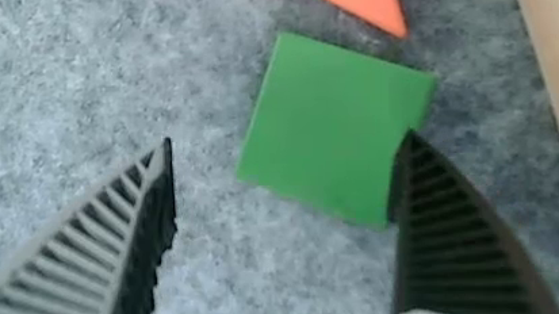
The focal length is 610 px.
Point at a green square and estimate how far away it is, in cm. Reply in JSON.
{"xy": [337, 110], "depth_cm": 13.4}
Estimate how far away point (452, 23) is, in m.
0.138
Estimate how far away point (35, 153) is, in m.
0.165
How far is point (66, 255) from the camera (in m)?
0.090
